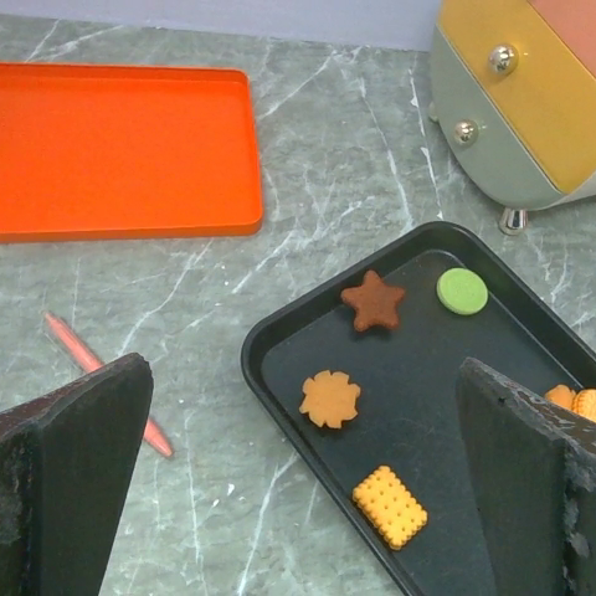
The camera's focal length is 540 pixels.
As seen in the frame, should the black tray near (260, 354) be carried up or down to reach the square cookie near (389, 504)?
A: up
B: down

B: down

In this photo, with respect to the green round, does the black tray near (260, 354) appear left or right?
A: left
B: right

A: left

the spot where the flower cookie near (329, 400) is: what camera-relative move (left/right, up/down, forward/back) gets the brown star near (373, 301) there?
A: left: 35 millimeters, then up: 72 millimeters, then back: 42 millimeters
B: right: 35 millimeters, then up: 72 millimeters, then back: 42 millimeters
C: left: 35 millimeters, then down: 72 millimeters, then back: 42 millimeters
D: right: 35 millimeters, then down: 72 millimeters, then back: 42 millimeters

C: left: 35 millimeters, then down: 72 millimeters, then back: 42 millimeters

